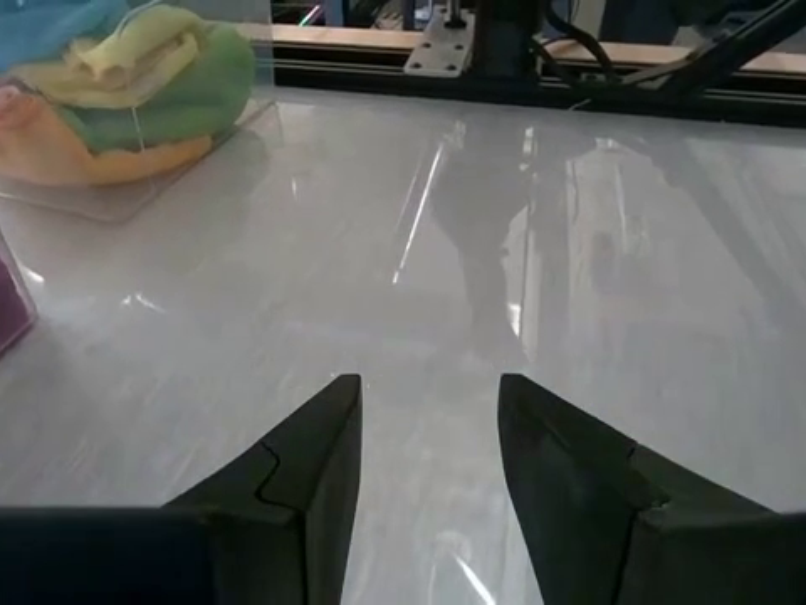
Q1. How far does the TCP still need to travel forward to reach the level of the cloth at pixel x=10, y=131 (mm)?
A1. About 235 mm along the axis.

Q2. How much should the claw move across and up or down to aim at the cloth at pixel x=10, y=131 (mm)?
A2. Move the gripper 232 mm to the left and 45 mm up.

